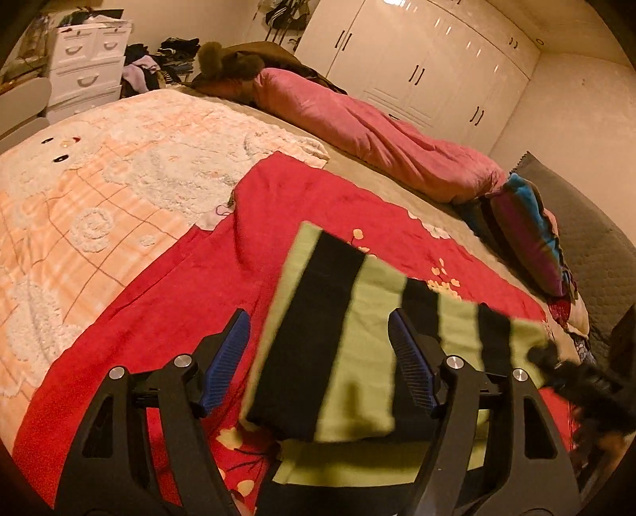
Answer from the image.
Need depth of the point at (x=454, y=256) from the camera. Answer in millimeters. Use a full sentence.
The range from the camera to the point at (x=454, y=256) is 440mm.

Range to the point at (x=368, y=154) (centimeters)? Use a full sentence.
In camera coordinates, the point at (x=368, y=154) has a depth of 67.8cm.

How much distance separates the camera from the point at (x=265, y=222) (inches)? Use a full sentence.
From the lens, the point at (x=265, y=222) is about 10.4in away.

